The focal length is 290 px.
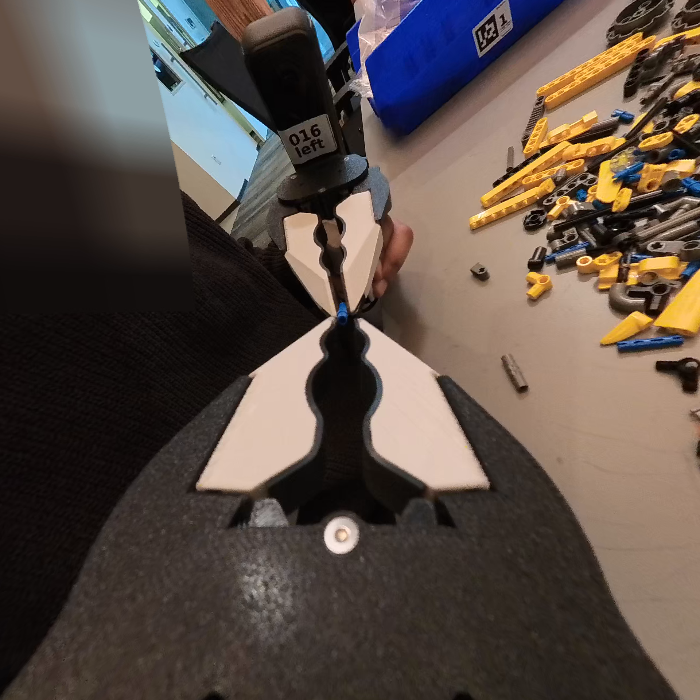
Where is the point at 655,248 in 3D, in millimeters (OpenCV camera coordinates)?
(174, -58, 167)

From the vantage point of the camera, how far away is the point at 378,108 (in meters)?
0.38

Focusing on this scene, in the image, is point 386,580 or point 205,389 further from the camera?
point 205,389

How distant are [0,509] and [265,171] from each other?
4663 mm

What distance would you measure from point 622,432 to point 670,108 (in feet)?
0.70

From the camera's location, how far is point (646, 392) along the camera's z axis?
0.15 m

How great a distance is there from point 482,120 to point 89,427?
44.8cm

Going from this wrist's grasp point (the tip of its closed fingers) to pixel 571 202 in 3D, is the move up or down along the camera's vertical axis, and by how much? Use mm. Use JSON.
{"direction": "up", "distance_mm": 90}

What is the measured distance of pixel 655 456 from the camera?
0.13m

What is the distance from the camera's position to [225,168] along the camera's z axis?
12.687 feet

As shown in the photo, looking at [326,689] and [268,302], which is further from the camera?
[268,302]

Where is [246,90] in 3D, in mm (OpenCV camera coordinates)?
(-338, -845, 956)

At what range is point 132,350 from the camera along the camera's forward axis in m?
0.20

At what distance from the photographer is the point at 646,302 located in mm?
157

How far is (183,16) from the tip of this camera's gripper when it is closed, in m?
6.46

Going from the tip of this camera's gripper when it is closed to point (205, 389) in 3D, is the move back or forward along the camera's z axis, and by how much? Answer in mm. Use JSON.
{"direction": "forward", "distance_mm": 76}

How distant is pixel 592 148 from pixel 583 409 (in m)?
0.19

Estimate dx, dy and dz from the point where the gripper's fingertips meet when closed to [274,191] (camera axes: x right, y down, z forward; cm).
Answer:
(-84.3, -175.5, 312.0)

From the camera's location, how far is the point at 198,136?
3.62 meters

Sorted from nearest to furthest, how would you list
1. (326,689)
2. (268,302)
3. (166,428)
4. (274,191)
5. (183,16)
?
1. (326,689)
2. (166,428)
3. (268,302)
4. (274,191)
5. (183,16)

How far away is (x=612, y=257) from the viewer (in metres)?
0.17

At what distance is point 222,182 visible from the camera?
12.252 ft

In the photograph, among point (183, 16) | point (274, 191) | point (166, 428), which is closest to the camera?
point (166, 428)

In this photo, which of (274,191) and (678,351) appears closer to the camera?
(678,351)

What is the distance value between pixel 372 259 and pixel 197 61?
3.784 ft

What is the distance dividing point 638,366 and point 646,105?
206mm

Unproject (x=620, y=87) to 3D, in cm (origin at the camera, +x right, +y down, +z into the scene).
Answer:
(21.4, -20.8, 23.3)
